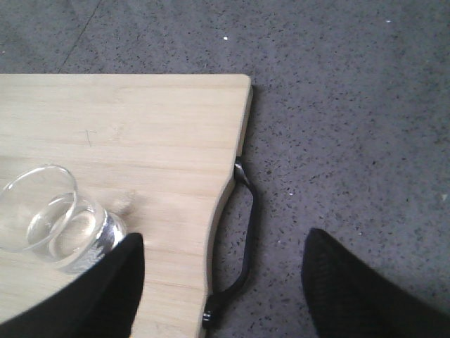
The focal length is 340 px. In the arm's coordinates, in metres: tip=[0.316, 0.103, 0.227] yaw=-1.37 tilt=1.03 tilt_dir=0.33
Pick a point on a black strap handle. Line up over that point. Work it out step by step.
Black strap handle: at (216, 302)
Where the gripper would land: (268, 325)
Offset right in the image ≈ -0.027 m
Offset up in the image ≈ 0.011 m
Image right, in the arm's axes = (cos(yaw), sin(yaw)) = (cos(-1.37), sin(-1.37)) = (0.199, -0.980)
Image up, in the arm's axes = (-sin(yaw), cos(yaw)) = (0.980, 0.199)
Move = offset right · image right + offset up · image up = -0.027 · (0.199, -0.980) + 0.011 · (0.980, 0.199) = (0.005, 0.029) m
Goal = tip + move = (0.316, 0.103) + (0.005, 0.029) = (0.321, 0.132) m
Length of the move = √(0.005² + 0.029²) = 0.029 m
Lined up before the move (within 0.02 m)? 0.029 ≥ 0.02, so no
